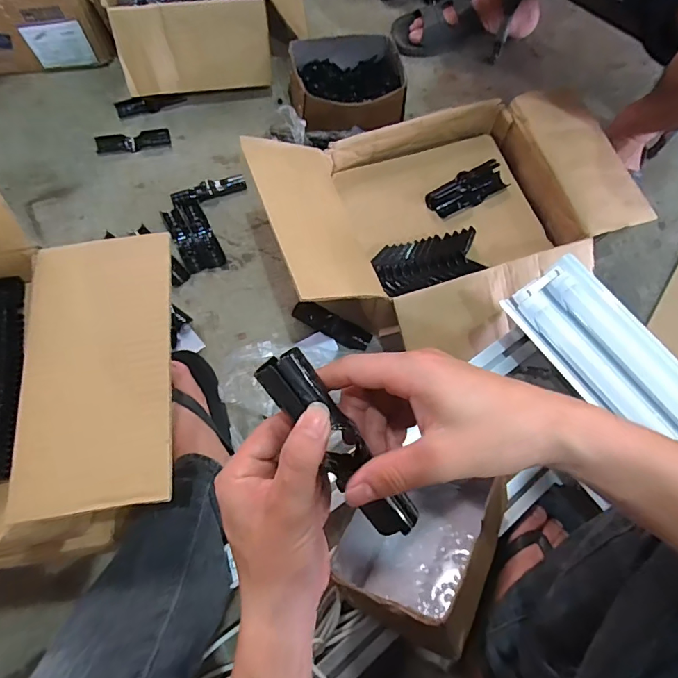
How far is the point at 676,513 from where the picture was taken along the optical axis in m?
0.241

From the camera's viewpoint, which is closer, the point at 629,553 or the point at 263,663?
the point at 263,663

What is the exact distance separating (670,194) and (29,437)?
110.3 centimetres

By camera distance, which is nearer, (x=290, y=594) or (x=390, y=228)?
(x=290, y=594)

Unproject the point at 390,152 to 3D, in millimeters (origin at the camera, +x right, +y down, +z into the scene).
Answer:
(87, -317, 788)

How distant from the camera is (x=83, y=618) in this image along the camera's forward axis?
1.216 ft

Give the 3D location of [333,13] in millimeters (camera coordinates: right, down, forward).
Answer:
(-12, -722, 1030)

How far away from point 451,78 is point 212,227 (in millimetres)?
611

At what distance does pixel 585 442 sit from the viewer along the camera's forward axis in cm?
24.4

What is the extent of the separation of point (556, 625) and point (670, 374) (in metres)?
0.294

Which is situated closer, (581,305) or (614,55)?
(581,305)

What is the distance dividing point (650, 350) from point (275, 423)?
457 mm

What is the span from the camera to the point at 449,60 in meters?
0.995

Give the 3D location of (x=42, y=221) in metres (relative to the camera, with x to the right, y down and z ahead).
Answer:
(-0.478, -0.190, 0.749)

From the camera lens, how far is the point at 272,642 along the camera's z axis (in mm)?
253

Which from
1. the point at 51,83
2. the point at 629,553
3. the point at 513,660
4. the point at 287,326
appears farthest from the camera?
the point at 51,83

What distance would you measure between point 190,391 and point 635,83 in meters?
1.192

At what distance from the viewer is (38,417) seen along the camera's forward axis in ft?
1.314

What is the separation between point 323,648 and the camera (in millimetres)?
557

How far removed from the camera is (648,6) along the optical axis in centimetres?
70.5

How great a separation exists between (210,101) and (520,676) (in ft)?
3.337

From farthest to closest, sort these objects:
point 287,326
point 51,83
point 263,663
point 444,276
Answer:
point 51,83 → point 287,326 → point 444,276 → point 263,663

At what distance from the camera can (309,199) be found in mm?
645
